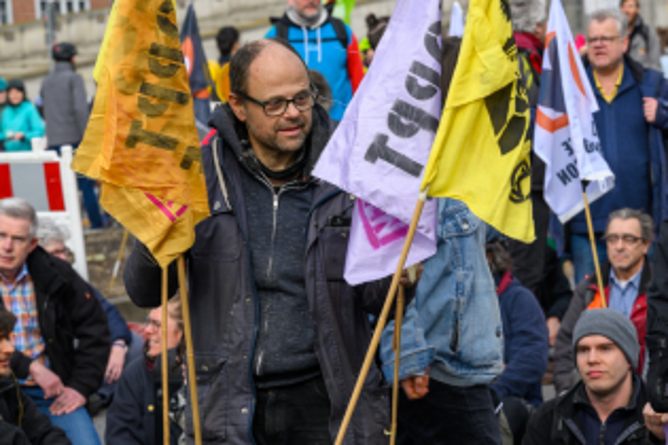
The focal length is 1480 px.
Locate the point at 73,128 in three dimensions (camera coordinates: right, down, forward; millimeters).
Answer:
(-3005, -1086, 17372)

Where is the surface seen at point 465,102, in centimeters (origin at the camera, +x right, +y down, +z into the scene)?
(38, -35, 434)

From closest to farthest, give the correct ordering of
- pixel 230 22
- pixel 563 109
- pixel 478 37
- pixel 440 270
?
pixel 478 37, pixel 440 270, pixel 563 109, pixel 230 22

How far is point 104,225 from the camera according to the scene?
632 inches

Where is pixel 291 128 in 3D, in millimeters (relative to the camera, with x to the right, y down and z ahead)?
(-124, -278, 4407)

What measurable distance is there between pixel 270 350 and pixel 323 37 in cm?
644

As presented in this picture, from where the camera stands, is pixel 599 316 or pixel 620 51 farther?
pixel 620 51

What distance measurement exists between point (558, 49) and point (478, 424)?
10.2ft

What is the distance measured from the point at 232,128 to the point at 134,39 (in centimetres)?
40

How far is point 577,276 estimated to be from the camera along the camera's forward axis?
28.9 feet

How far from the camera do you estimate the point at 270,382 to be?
14.7 feet

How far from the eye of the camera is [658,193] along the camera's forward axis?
8.67 meters

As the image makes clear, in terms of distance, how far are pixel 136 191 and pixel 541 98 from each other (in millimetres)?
3993

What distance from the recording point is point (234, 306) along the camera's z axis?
4.42 metres

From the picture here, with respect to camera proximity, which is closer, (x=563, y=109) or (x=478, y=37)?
(x=478, y=37)

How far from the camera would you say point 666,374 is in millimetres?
4255

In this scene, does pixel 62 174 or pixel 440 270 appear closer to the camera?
pixel 440 270

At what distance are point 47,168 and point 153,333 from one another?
3.41 metres

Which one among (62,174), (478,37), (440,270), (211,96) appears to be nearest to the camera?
(478,37)

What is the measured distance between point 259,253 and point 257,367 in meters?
0.34

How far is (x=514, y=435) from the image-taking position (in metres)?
8.01

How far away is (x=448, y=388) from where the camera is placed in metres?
5.19

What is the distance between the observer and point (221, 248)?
445 centimetres
